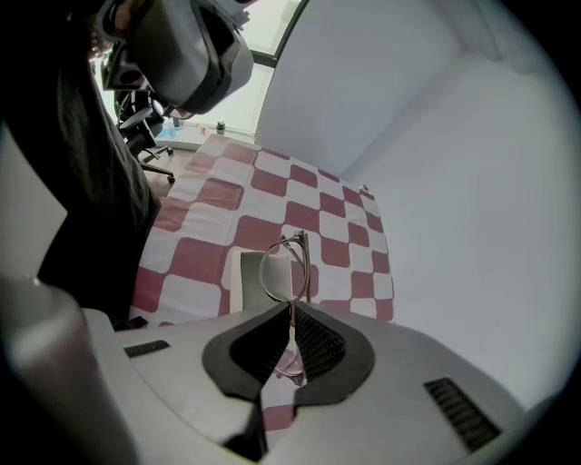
In this picture, how far from the camera is the red-and-white checked tablecloth at pixel (336, 219) in cm?

35.3 cm

In this picture, how far from the camera is the point at (245, 169) in cm?

30.1 cm

In this picture, how far from the camera is the point at (392, 253) in cm?

86.3 cm

In this picture, how far from the camera is the point at (382, 125) in cm?

92.3 cm

